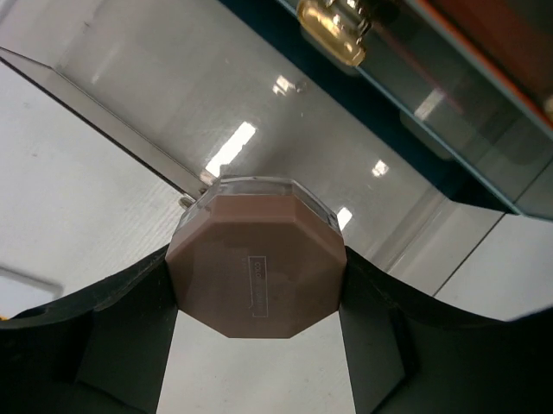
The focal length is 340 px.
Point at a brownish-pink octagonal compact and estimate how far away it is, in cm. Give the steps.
Pixel: (255, 269)
Opposite edges: (166, 257), (346, 257)
Size in the image = 346 − 166 = 180 px
True size ≈ 6.3 cm
Distance from the camera = focal length × true size / size in the image = 340 × 6.3 / 180 = 11.9 cm
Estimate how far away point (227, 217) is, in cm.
10.6
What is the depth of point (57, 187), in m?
0.28
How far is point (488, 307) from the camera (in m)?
0.32
